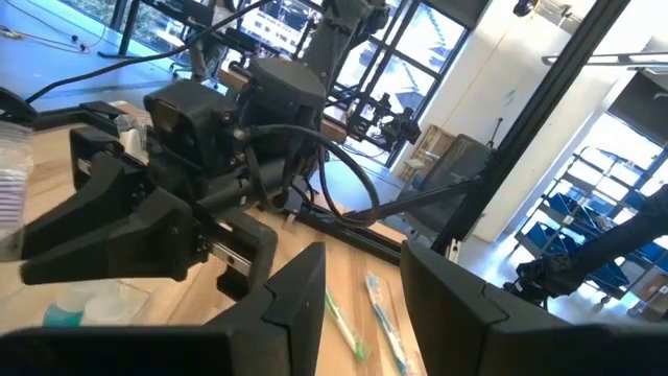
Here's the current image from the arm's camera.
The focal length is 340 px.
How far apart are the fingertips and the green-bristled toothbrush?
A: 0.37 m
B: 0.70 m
A

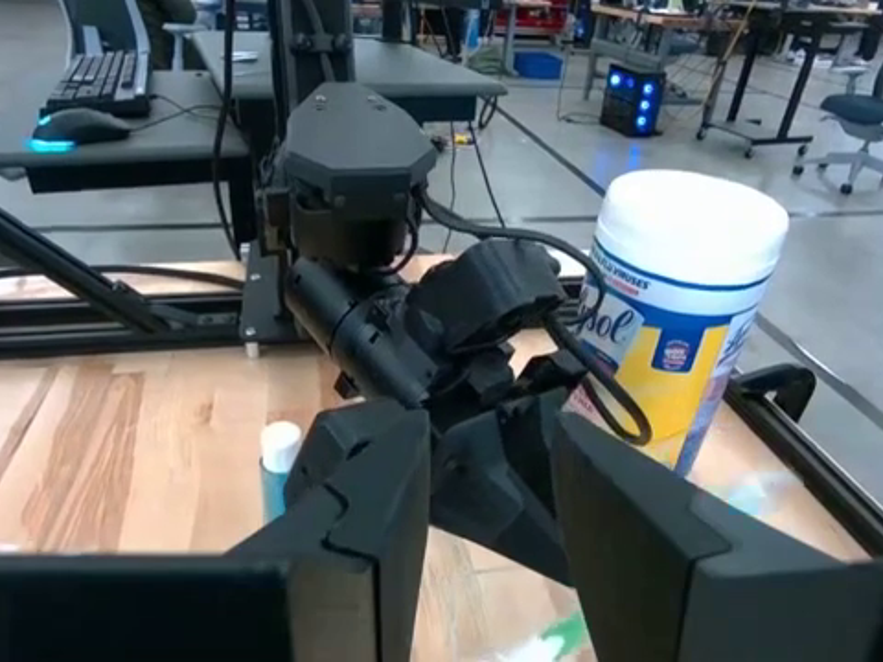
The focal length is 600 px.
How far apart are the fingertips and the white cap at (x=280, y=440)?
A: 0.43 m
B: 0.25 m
B

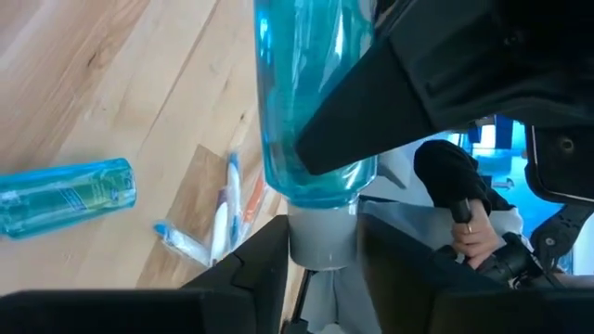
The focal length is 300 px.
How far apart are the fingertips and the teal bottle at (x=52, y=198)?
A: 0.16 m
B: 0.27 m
A

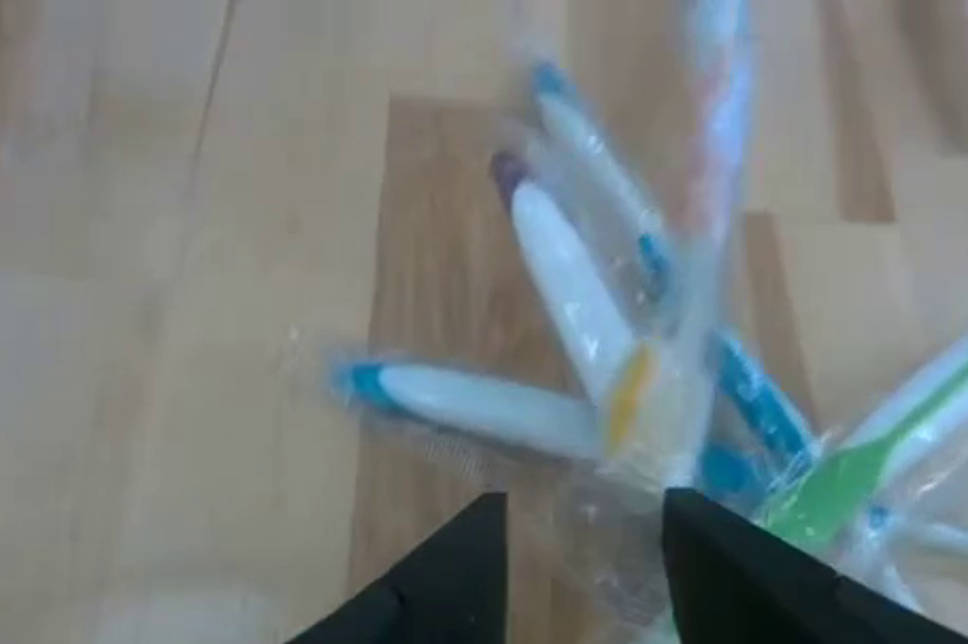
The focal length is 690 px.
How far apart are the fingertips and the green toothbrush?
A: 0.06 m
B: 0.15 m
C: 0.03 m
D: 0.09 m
D

